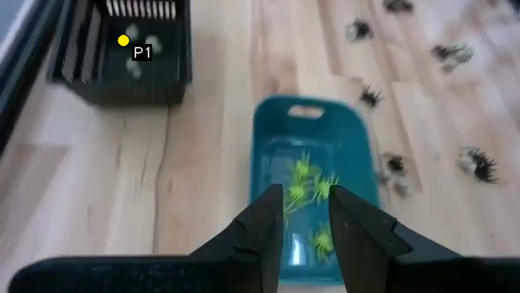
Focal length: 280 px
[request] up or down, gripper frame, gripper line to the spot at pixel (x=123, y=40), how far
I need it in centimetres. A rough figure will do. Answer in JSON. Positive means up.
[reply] {"up_cm": 6}
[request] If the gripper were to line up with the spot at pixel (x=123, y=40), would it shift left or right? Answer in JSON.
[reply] {"value": "left"}
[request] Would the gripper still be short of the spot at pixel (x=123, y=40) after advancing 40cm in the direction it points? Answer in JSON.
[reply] {"value": false}
